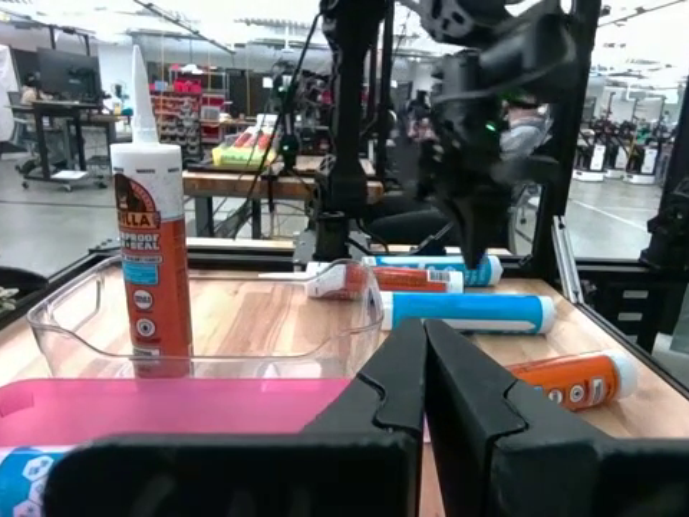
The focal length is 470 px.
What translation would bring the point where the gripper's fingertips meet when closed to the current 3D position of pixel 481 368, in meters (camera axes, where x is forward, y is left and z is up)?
(-0.032, -0.003, 0.002)

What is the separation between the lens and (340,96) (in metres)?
0.679

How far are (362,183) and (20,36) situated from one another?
614.8cm

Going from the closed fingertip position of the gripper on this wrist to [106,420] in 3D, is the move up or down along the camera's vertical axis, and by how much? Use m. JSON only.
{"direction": "down", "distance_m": 0.096}

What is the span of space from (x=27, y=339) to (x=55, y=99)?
18.839ft

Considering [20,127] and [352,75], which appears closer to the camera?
[352,75]

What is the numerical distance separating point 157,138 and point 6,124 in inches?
250.29

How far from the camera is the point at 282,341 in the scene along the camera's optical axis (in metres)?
0.561

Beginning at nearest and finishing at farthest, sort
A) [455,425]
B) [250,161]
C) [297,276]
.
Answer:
[455,425], [297,276], [250,161]

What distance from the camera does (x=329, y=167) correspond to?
725 mm

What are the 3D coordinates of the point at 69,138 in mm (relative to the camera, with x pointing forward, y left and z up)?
(5352, 2982, 1309)

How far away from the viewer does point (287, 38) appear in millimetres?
4912

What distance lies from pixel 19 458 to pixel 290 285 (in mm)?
463

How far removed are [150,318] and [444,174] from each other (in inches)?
11.26

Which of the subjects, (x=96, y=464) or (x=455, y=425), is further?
(x=455, y=425)

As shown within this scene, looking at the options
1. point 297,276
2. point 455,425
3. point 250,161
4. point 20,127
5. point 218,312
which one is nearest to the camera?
point 455,425

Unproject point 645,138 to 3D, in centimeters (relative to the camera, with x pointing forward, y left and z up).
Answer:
(460.3, -316.7, 126.7)

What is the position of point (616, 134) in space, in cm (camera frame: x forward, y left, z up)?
(463.8, -286.5, 131.2)

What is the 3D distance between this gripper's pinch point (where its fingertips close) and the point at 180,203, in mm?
329

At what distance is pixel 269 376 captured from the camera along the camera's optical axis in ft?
1.165

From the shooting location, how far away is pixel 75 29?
16.960ft

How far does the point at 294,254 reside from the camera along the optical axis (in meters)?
0.788

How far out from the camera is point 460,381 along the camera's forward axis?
0.238ft

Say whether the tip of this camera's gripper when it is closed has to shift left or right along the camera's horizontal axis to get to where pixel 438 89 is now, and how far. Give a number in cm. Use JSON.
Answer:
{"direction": "right", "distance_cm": 7.3}

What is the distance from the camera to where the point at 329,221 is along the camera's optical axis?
0.753 m
